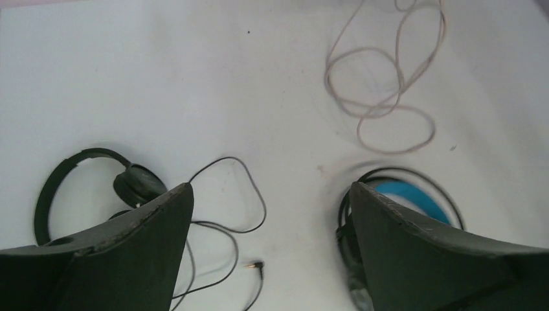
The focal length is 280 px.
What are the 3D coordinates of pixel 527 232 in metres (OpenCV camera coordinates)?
(0.395, 0.120, 0.434)

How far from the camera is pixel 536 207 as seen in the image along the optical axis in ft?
1.477

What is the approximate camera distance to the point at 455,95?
52.0 cm

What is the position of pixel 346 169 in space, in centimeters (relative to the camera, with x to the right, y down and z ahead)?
(11.3, 2.1, 45.0)

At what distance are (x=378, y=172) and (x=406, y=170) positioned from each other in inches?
1.94

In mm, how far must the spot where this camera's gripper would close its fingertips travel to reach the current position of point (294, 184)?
288

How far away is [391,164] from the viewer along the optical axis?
45.8cm

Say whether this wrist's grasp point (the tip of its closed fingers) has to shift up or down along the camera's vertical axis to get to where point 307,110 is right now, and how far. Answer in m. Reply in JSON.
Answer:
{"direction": "up", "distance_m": 0.097}

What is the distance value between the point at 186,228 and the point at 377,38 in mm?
558

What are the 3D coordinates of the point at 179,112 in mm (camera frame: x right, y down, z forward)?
(-164, -73, 466)

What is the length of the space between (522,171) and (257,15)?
56.1 centimetres

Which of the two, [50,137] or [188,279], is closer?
[188,279]

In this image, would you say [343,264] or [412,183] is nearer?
[343,264]

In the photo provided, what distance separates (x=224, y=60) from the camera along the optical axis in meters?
0.511

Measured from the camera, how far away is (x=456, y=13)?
0.600m

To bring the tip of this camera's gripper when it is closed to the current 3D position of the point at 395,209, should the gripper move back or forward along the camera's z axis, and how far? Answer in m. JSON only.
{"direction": "back", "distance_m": 0.044}

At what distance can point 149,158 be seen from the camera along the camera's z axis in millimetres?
433

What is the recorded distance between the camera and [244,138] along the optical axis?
1.498ft

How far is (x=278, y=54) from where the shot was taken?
525 millimetres

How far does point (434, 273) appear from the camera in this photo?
0.235 feet

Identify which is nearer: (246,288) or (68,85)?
(246,288)

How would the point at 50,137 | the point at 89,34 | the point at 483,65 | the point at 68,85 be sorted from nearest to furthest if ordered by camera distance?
1. the point at 50,137
2. the point at 68,85
3. the point at 89,34
4. the point at 483,65

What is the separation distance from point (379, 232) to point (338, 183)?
1.109ft

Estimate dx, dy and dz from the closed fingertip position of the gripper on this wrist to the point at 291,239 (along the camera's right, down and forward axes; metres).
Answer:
(0.023, 0.103, 0.255)

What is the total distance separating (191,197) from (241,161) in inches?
11.72

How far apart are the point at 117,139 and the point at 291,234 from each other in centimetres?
31.1

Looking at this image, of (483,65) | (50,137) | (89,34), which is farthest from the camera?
(483,65)
